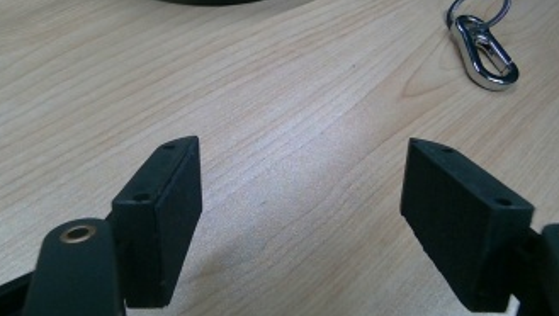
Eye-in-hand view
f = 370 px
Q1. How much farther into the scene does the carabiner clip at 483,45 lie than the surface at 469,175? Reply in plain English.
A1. The carabiner clip at 483,45 sits 11cm further back.

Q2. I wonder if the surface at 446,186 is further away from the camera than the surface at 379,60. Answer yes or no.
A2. No

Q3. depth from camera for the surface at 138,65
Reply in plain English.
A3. Roughly 16cm from the viewpoint.

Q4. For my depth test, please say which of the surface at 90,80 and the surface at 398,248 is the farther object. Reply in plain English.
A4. It would be the surface at 90,80.

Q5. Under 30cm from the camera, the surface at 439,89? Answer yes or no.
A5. Yes

